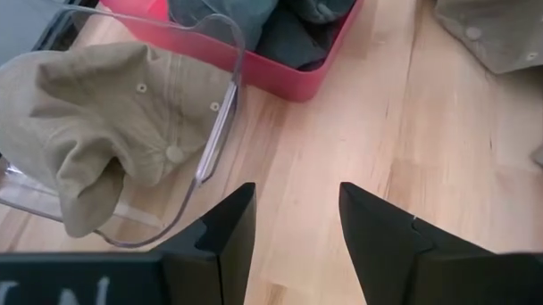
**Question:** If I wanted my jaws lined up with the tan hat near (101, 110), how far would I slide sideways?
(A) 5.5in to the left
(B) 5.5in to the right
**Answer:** (A)

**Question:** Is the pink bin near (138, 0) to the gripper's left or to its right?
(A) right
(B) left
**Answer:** (B)

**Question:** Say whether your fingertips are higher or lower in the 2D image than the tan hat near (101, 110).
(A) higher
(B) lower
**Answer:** (B)

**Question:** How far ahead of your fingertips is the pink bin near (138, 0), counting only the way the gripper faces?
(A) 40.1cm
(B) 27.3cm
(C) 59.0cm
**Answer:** (B)

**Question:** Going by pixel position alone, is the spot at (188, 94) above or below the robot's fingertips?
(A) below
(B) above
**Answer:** (B)

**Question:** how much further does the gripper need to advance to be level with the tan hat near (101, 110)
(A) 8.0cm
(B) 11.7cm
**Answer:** (B)

